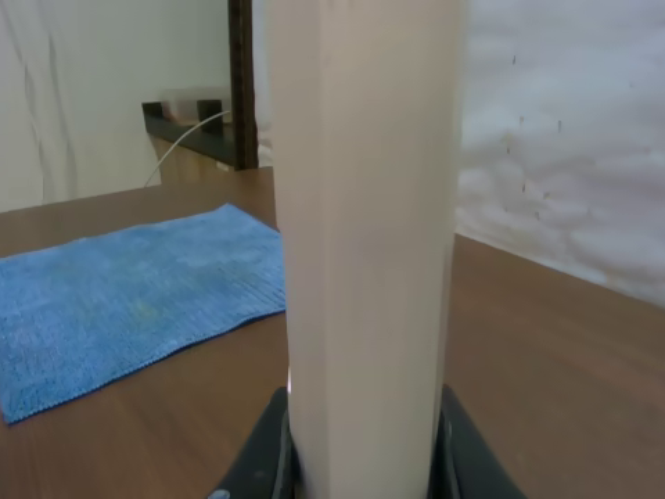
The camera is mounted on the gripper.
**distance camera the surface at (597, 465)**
~25.2 cm

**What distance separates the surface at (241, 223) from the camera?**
~61.2 cm

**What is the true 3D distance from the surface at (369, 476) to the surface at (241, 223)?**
~56.5 cm

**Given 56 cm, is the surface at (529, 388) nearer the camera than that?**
yes

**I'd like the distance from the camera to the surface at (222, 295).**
~43.9 cm

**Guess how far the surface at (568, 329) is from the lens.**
~37.5 cm

